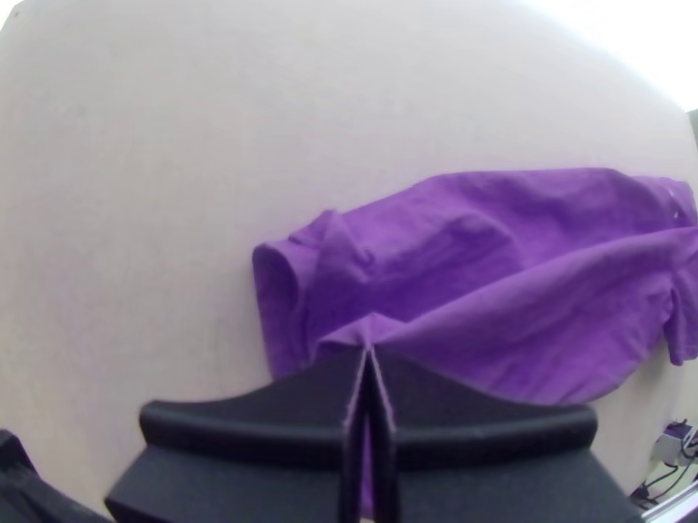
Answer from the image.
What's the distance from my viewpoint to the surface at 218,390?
roughly 18.6 cm
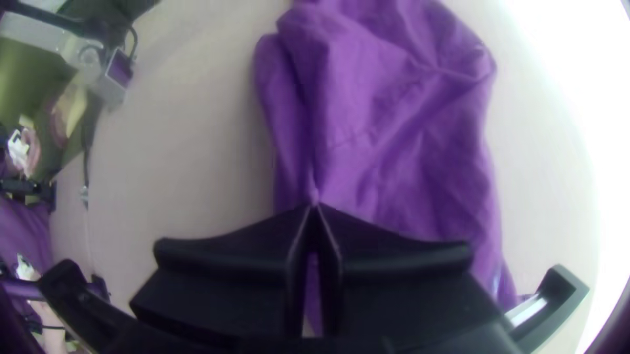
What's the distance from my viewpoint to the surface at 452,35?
roughly 17.6 cm
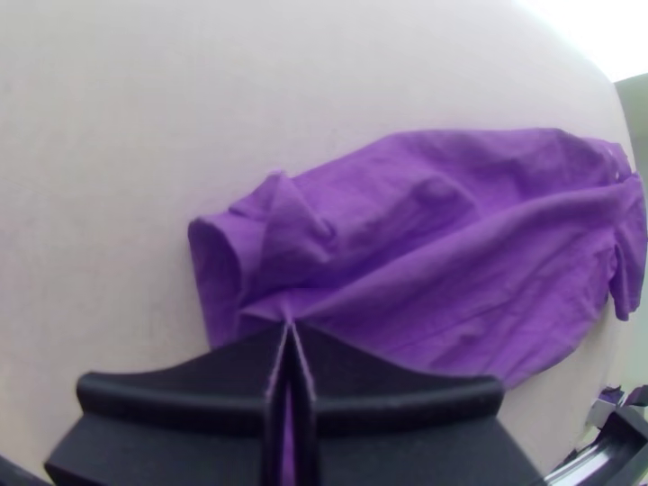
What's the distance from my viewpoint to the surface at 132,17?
roughly 13.3 cm
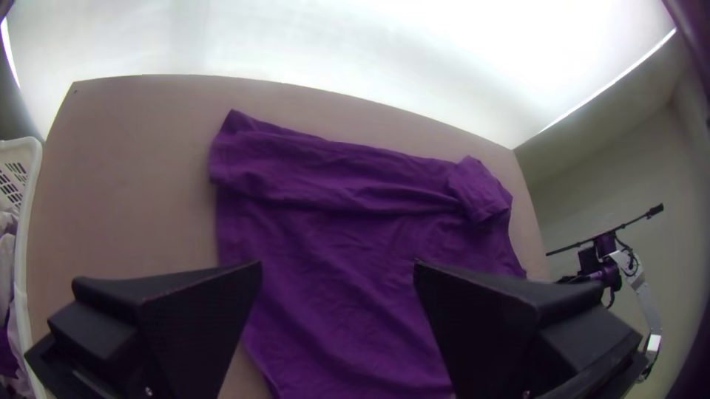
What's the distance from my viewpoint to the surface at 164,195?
roughly 25.6 cm
